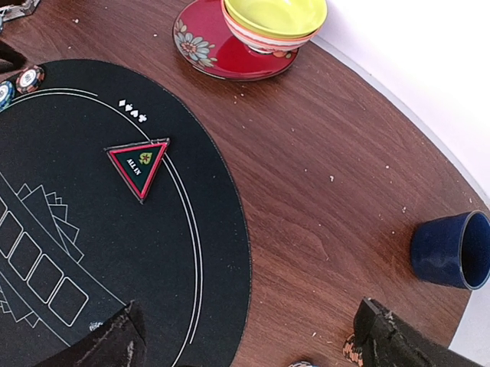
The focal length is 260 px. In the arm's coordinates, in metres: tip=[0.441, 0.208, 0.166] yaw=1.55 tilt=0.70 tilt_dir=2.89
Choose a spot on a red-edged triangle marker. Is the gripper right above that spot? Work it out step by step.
Red-edged triangle marker: at (136, 160)
Where the gripper would land: (223, 279)
Gap right in the picture ≈ -0.087 m
Gap up in the picture ≈ 0.112 m
Picture right, in the arm's axes = (cos(yaw), sin(yaw)) = (cos(1.55), sin(1.55)) = (0.021, 1.000)
Picture up, in the arm's axes = (-sin(yaw), cos(yaw)) = (-1.000, 0.021)
Move = gap right × picture right + gap up × picture up = -0.087 × (0.021, 1.000) + 0.112 × (-1.000, 0.021) = (-0.114, -0.085) m
Target = tip + move = (0.441, 0.208) + (-0.114, -0.085) = (0.327, 0.123) m
Distance to move = √((-0.114)² + (-0.085)²) = 0.142 m
Lined up (within 0.02 m)? 0.142 ≥ 0.02, so no
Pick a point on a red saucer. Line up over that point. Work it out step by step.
Red saucer: at (203, 37)
Where the gripper would land: (223, 279)
Gap right in the picture ≈ -0.031 m
Gap up in the picture ≈ 0.274 m
Picture right, in the arm's axes = (cos(yaw), sin(yaw)) = (cos(1.55), sin(1.55)) = (0.021, 1.000)
Picture up, in the arm's axes = (-sin(yaw), cos(yaw)) = (-1.000, 0.021)
Move = gap right × picture right + gap up × picture up = -0.031 × (0.021, 1.000) + 0.274 × (-1.000, 0.021) = (-0.275, -0.025) m
Target = tip + move = (0.441, 0.208) + (-0.275, -0.025) = (0.166, 0.183) m
Distance to move = √((-0.275)² + (-0.025)²) = 0.276 m
Lined up to begin with (within 0.02 m)? 0.276 ≥ 0.02, so no
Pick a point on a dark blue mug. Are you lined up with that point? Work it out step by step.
Dark blue mug: at (449, 250)
Where the gripper would land: (223, 279)
Gap right in the picture ≈ 0.224 m
Gap up in the picture ≈ 0.010 m
Picture right, in the arm's axes = (cos(yaw), sin(yaw)) = (cos(1.55), sin(1.55)) = (0.021, 1.000)
Picture up, in the arm's axes = (-sin(yaw), cos(yaw)) = (-1.000, 0.021)
Move = gap right × picture right + gap up × picture up = 0.224 × (0.021, 1.000) + 0.010 × (-1.000, 0.021) = (-0.005, 0.224) m
Target = tip + move = (0.441, 0.208) + (-0.005, 0.224) = (0.436, 0.432) m
Distance to move = √((-0.005)² + 0.224²) = 0.224 m
Lined up (within 0.02 m)? 0.224 ≥ 0.02, so no
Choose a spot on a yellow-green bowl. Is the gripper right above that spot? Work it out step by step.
Yellow-green bowl: at (272, 18)
Where the gripper would land: (223, 279)
Gap right in the picture ≈ 0.048 m
Gap up in the picture ≈ 0.280 m
Picture right, in the arm's axes = (cos(yaw), sin(yaw)) = (cos(1.55), sin(1.55)) = (0.021, 1.000)
Picture up, in the arm's axes = (-sin(yaw), cos(yaw)) = (-1.000, 0.021)
Move = gap right × picture right + gap up × picture up = 0.048 × (0.021, 1.000) + 0.280 × (-1.000, 0.021) = (-0.279, 0.054) m
Target = tip + move = (0.441, 0.208) + (-0.279, 0.054) = (0.162, 0.262) m
Distance to move = √((-0.279)² + 0.054²) = 0.284 m
Lined up (within 0.02 m)? 0.284 ≥ 0.02, so no
